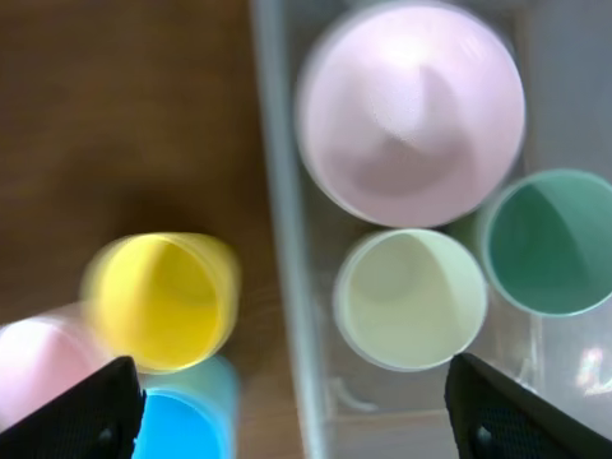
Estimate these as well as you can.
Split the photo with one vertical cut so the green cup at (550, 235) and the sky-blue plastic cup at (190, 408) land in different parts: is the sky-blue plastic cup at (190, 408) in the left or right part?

left

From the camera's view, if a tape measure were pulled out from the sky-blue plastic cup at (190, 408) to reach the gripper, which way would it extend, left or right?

right

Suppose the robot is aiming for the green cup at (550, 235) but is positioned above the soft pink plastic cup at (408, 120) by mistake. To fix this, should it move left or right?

right

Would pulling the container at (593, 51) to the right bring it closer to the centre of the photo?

no

